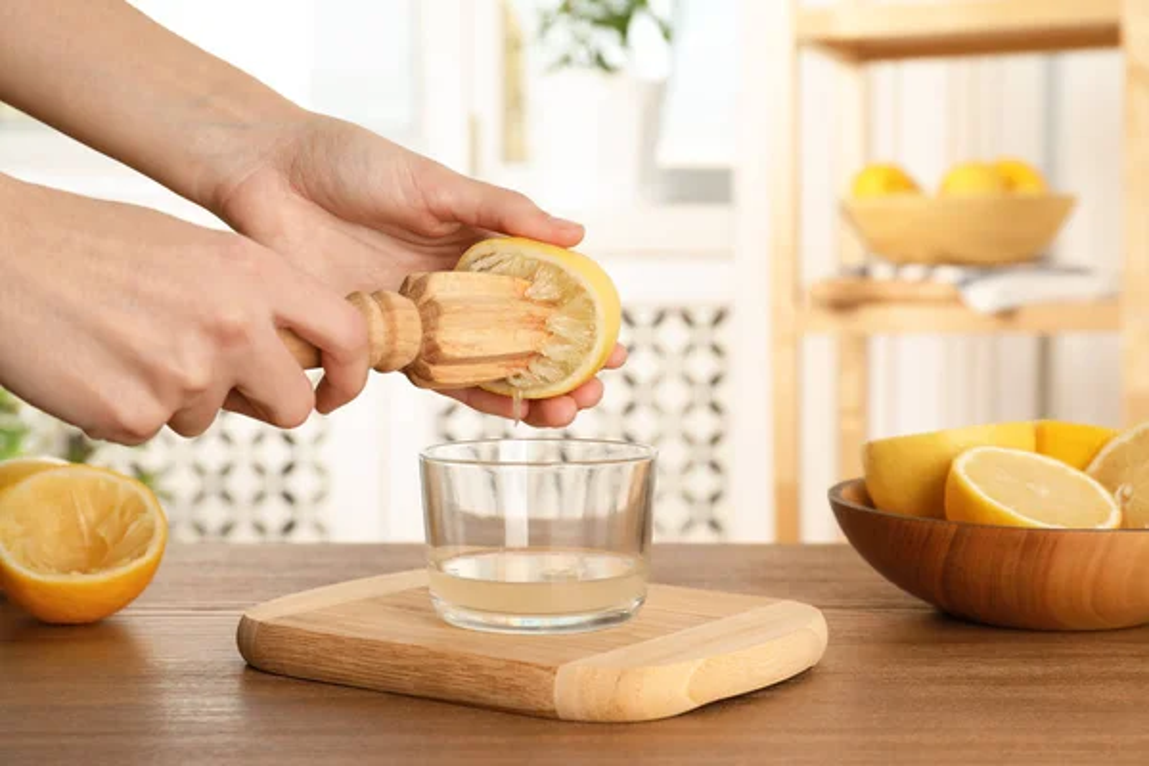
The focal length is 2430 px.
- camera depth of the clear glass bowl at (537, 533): 939 mm
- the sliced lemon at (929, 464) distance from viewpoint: 1050 mm
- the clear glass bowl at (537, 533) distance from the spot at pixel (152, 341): 165 mm
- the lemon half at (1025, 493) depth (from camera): 1027 mm
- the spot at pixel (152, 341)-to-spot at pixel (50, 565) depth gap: 145 mm
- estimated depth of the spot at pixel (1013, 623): 1009 mm
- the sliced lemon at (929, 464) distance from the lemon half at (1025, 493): 45 mm
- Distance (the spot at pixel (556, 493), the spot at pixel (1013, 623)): 211 mm
